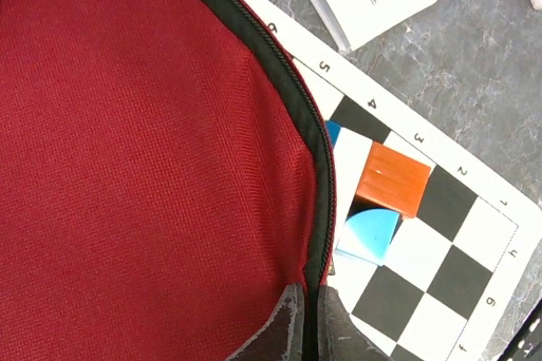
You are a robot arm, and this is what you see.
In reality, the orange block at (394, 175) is 4 centimetres wide.
